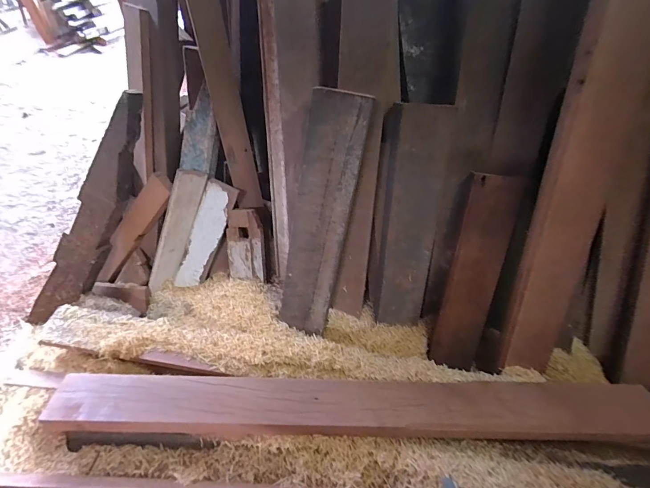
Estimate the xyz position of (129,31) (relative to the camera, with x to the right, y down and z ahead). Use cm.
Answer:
(-58.6, -63.8, 101.1)

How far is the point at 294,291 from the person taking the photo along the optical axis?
1.050 m

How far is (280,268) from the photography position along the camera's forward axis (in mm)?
1287

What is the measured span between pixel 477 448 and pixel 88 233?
1436 millimetres

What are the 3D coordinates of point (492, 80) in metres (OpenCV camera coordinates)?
(0.409, -0.401, 0.825)

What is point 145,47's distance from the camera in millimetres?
1017

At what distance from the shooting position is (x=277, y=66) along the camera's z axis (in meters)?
0.950

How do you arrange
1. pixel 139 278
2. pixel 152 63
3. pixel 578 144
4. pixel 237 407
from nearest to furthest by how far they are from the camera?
pixel 578 144
pixel 237 407
pixel 152 63
pixel 139 278

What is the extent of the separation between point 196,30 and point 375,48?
1.822 ft

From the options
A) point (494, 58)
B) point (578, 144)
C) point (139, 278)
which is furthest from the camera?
point (139, 278)

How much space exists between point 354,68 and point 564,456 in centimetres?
113.2

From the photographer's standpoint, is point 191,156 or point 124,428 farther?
point 191,156

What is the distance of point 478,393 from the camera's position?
907 mm

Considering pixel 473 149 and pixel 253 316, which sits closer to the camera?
pixel 473 149

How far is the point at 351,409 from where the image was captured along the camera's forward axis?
34.05 inches

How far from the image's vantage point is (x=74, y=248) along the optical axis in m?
1.252

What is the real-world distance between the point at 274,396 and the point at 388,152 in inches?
28.81

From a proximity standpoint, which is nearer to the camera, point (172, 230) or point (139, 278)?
point (172, 230)

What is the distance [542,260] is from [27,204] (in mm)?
2795

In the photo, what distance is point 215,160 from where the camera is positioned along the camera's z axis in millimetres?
1182

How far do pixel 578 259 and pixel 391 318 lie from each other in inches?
23.95

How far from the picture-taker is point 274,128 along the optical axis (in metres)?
1.049

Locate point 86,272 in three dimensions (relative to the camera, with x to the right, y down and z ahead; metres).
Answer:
(-0.925, 0.110, 1.307)
